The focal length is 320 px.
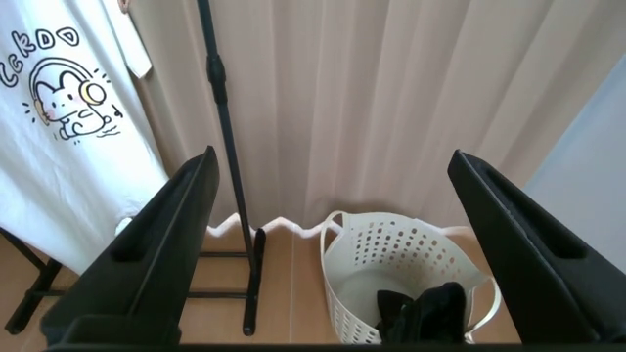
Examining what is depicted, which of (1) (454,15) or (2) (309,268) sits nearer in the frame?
(1) (454,15)

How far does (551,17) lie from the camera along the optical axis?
762 mm

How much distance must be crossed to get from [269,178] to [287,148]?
16.0 cm

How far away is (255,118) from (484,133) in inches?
28.34

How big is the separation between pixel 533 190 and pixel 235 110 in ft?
3.425

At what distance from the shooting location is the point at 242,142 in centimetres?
99.5

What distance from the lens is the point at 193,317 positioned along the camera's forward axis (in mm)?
1077

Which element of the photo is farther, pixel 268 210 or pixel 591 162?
pixel 268 210

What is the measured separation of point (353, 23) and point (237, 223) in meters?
0.924

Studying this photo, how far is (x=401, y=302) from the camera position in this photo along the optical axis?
109.0 centimetres

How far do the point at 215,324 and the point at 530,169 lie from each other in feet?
3.892

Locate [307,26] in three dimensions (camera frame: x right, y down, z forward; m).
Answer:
(-0.011, -0.354, 0.755)

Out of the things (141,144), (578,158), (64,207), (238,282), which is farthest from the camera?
(238,282)

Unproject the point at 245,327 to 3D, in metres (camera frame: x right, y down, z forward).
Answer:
(-0.218, 0.491, 1.035)

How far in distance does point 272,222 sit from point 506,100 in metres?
0.946

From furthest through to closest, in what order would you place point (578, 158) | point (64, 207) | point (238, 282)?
point (238, 282) → point (578, 158) → point (64, 207)

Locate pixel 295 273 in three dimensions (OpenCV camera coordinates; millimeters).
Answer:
(-62, 369, 1214)

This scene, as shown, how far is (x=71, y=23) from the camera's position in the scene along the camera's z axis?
0.598 metres

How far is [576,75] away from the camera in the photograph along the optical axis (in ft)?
2.826

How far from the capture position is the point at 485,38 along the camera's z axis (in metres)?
0.791

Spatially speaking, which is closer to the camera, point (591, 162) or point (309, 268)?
point (591, 162)

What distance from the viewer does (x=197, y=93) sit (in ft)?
2.986

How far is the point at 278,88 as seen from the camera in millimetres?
924
